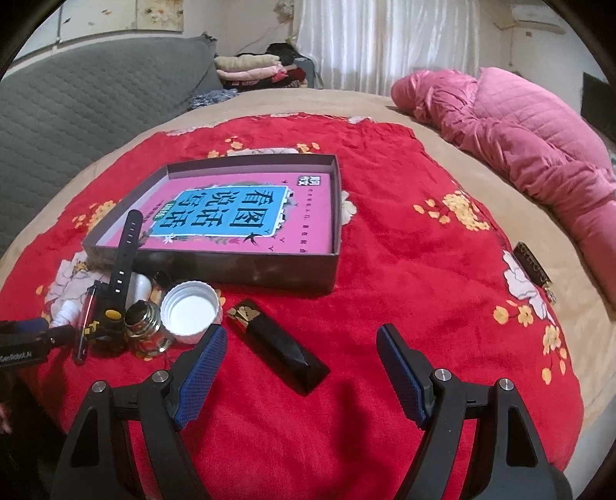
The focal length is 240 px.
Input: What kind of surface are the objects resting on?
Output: They are on a bed covered with a red floral cloth.
Input: Quick one: the spot at (x=277, y=342) or the white cap at (x=191, y=312), which is farther out from the camera? Use a full sentence.
Output: Comparing the white cap at (x=191, y=312) with the spot at (x=277, y=342), the object at greater depth is the white cap.
Input: Is the surface at (x=285, y=173) at a shallower depth than the spot at (x=143, y=321)?
Output: Nope.
Input: Going by depth from the camera, is the surface at (x=471, y=336) the nearer one relative to the surface at (x=331, y=157)?
Output: Yep.
Input: Compared with the surface at (x=494, y=200), is the surface at (x=154, y=367) closer to the camera?
Output: Yep.
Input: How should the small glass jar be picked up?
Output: Gently, since glass can break.
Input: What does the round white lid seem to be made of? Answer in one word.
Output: Plastic
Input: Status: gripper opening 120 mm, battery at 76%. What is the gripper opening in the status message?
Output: 120 mm
